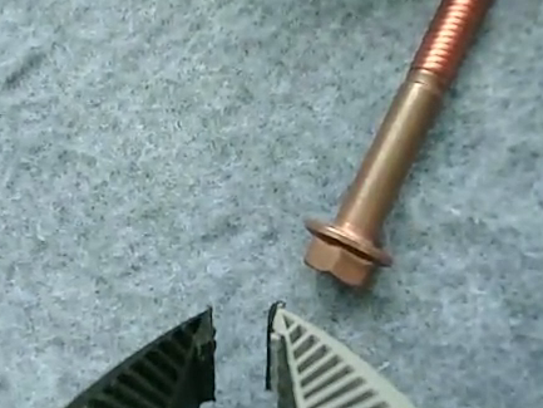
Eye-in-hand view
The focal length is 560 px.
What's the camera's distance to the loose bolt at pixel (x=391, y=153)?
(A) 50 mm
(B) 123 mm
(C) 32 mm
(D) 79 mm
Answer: (B)
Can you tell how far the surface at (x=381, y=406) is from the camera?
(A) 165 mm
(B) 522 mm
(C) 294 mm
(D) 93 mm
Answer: (D)
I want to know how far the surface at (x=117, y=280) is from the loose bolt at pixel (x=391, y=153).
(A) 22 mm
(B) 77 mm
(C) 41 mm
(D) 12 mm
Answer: (B)
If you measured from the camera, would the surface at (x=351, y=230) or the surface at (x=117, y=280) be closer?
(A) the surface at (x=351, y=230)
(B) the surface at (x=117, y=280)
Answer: (A)
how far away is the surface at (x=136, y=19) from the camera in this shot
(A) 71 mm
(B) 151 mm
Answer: (B)
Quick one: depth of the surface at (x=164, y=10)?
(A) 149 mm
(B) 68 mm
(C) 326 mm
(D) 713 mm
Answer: (A)
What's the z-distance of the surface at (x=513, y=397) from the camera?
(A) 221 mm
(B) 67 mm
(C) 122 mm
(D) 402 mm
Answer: (C)
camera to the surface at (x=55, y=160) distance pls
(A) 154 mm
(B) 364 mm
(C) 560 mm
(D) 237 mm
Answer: (A)
